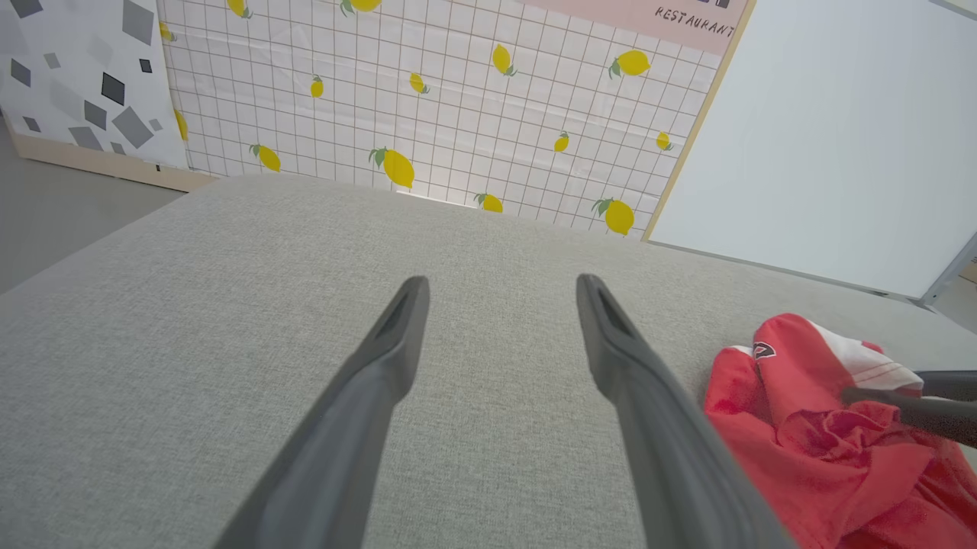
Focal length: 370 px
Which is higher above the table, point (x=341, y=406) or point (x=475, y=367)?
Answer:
Point (x=341, y=406)
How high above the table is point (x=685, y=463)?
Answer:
Roughly 5.6 inches
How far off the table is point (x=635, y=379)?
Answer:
Roughly 5.5 inches
